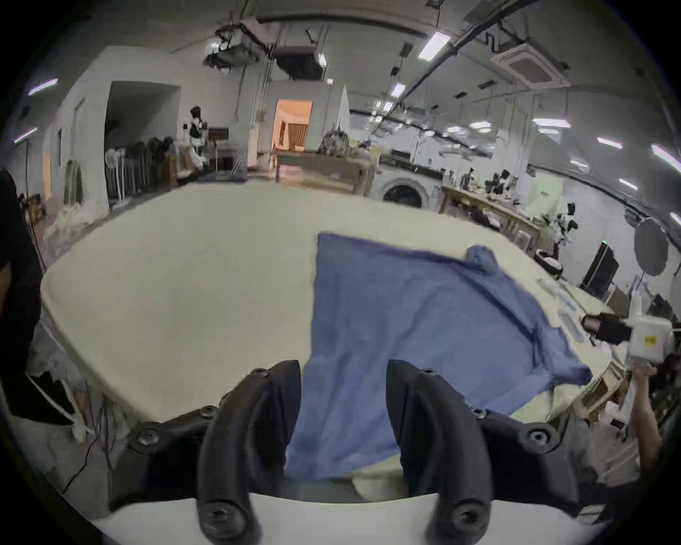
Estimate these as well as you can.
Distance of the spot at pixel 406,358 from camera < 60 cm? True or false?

True.

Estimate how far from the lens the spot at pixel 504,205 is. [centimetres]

It's roughly 335.2 cm from the lens.

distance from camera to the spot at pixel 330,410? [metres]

0.194 m or so.

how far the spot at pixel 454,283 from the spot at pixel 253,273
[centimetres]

45.1 cm or so.

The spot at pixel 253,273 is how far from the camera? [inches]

Maybe 14.0 in.

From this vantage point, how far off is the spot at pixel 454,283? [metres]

0.448 m.

